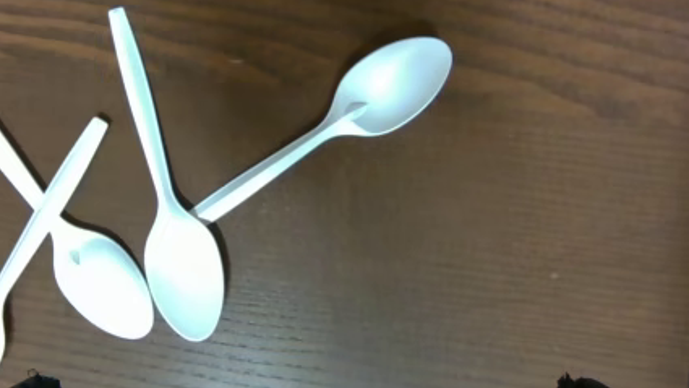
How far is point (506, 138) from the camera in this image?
0.274 m

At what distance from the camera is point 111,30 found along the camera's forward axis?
10.15 inches

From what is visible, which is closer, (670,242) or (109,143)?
(109,143)

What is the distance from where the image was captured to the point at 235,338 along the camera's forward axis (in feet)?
0.849

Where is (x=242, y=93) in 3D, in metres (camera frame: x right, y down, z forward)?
(-0.052, -0.050, 0.263)

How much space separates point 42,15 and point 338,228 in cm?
18.2

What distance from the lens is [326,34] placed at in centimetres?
26.7

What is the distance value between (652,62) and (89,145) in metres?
0.287

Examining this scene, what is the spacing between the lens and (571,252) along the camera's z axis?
27.5 cm

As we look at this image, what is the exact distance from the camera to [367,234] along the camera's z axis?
26.6 centimetres

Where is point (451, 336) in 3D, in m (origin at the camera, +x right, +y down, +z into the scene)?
(0.054, 0.073, 0.269)

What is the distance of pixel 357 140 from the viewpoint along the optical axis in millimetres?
267

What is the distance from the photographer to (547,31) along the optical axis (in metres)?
0.278

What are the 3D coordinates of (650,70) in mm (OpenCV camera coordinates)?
(155, -62, 282)

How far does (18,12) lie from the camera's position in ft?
0.833

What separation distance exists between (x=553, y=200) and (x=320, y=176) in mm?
119

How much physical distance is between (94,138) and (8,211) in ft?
0.188

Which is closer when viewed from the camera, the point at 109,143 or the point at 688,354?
the point at 109,143

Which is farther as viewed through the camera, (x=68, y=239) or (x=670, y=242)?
(x=670, y=242)

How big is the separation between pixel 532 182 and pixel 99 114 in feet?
0.723

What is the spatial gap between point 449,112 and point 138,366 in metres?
0.202
